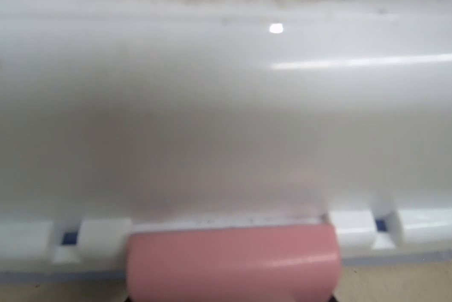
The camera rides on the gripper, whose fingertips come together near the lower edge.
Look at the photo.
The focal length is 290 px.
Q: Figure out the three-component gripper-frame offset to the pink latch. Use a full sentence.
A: Relative to the jaws and in their own frame, the pink latch is 0.1 cm to the right, 3.3 cm up and 1.8 cm back.
